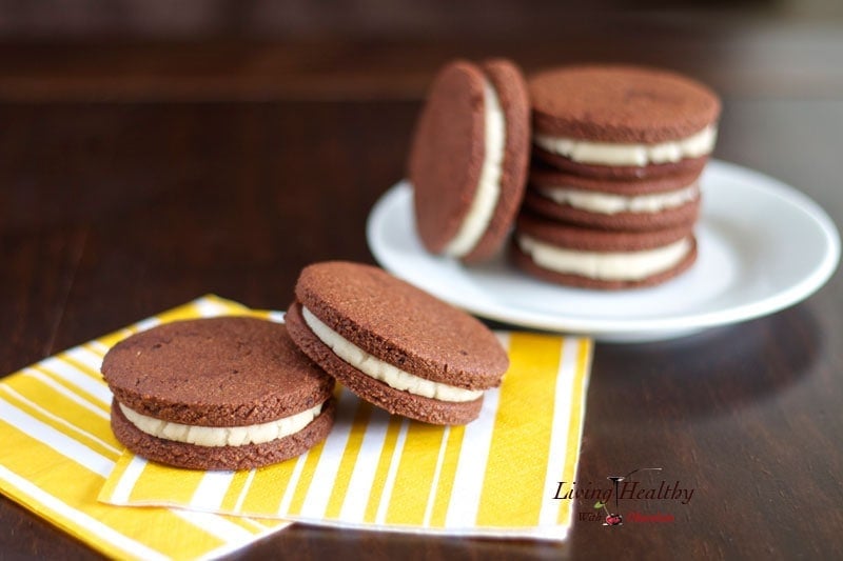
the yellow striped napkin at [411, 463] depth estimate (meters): 0.473
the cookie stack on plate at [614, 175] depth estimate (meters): 0.562
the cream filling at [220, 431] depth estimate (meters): 0.464
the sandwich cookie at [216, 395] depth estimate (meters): 0.461
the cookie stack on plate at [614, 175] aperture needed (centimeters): 5.8
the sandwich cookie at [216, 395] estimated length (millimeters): 62
